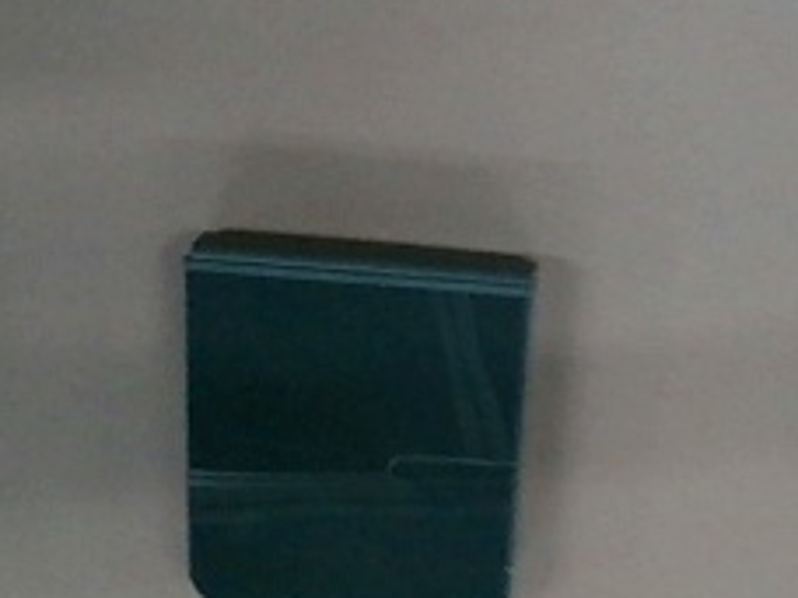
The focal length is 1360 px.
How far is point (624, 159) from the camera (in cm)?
27.8
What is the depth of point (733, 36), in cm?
27.0
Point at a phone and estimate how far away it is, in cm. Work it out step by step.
Position in the image: (358, 431)
Edges: (188, 416), (523, 442)
Span in pixels = sqrt((523 - 188)**2 + (442 - 416)**2) = 336 px
Actual span ~ 7.0 cm
Depth = focal length * actual span / span in pixels = 1360 * 7.0 / 336 = 28.3 cm
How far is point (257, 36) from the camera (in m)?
0.274
